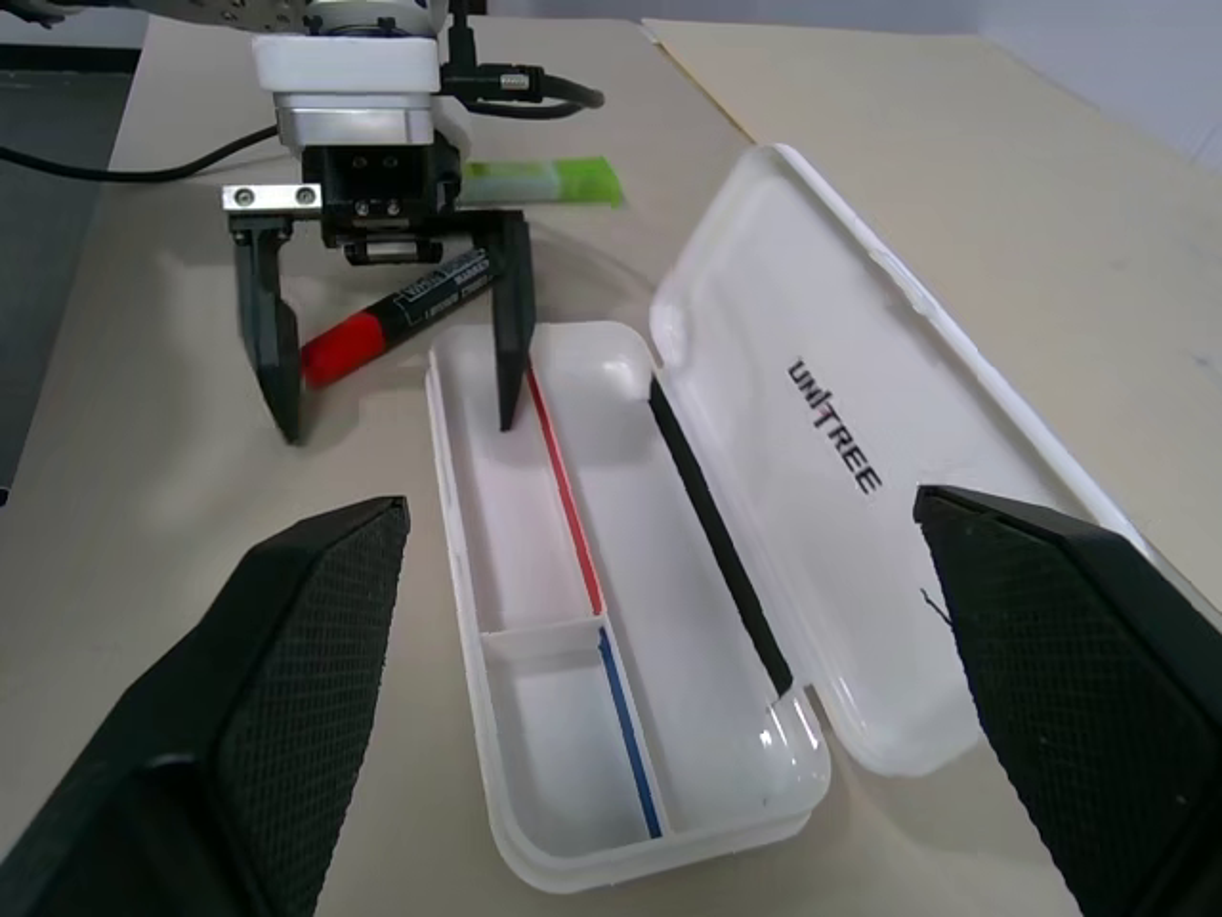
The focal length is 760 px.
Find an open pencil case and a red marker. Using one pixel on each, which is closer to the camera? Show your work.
Open pencil case: at (631, 803), depth ≈ 20.0 cm
Red marker: at (398, 323), depth ≈ 30.2 cm
Comparison: 20.0 < 30.2
Answer: open pencil case
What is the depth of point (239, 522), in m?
0.242
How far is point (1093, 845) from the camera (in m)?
0.067
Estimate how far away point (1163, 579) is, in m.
0.068
